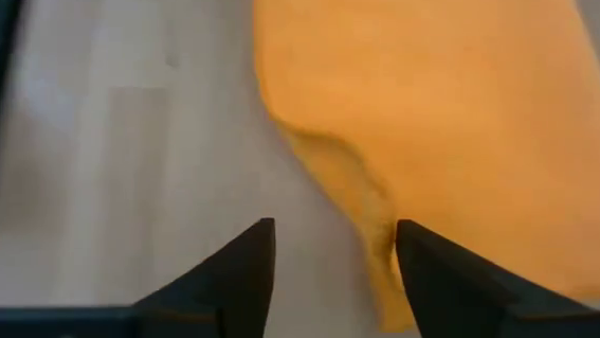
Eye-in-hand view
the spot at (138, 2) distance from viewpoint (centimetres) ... 20.5
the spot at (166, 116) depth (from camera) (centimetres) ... 18.4
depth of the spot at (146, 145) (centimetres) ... 18.1
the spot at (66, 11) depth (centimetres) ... 20.9
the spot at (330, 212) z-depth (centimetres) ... 16.3
